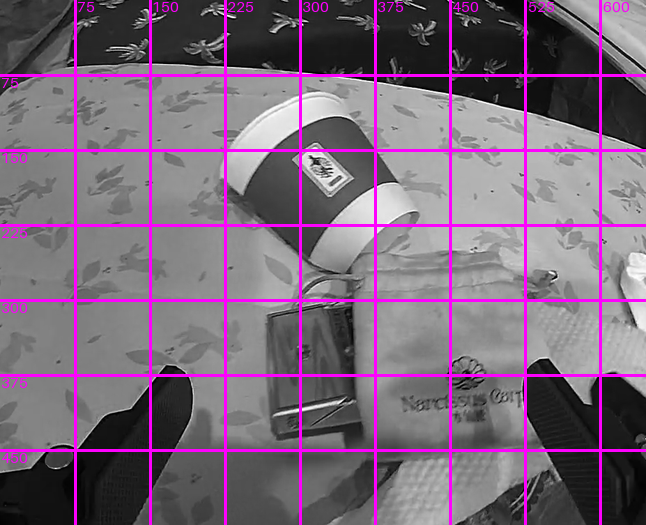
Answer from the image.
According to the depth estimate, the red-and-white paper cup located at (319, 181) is 7.7 in from the camera.
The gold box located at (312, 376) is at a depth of 5.7 in.
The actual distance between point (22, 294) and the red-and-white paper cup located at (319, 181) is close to 6.6 in.
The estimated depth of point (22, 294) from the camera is 7.3 in.
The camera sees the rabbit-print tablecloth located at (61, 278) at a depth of 7.6 in.
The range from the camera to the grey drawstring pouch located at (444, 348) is 5.6 in.
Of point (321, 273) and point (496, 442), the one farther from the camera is point (321, 273).
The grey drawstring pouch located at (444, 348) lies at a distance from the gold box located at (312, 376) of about 1.8 in.
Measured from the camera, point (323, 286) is 8.1 in away.
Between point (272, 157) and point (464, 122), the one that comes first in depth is point (272, 157).
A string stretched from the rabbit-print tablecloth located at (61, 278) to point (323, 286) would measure 5.4 in.
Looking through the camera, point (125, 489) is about 2.9 in away.
